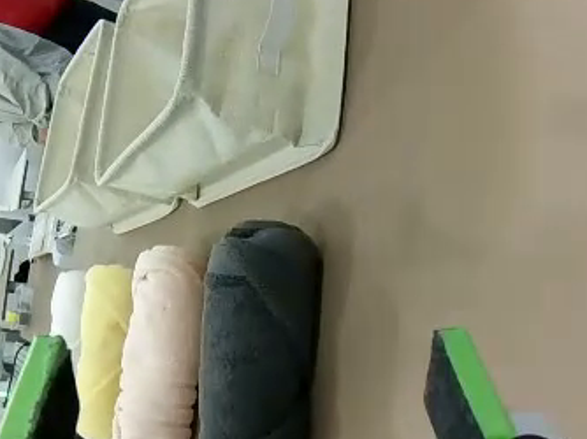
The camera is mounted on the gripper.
Q: Distance from camera: which is greater, the surface at (224, 408) or the surface at (550, 43)? Reply in plain English.
A: The more distant is the surface at (224, 408).
Q: Looking at this photo, what's the depth of the grey towel at (253, 364)? Reply in plain English.
A: That's 412mm.
Q: What depth does the camera see the surface at (540, 37) at? Reply in plain English.
A: 328mm from the camera.
Q: Please report the distance between the lens and the surface at (492, 86). Reply in plain English.
A: 355mm.
Q: I need the actual distance from the surface at (224, 408) to the grey towel at (253, 364), not the on-screen one. Reply in plain English.
A: I get 37mm.
Q: Depth to the surface at (471, 329), please. Reply in plain English.
A: It's roughly 336mm from the lens.
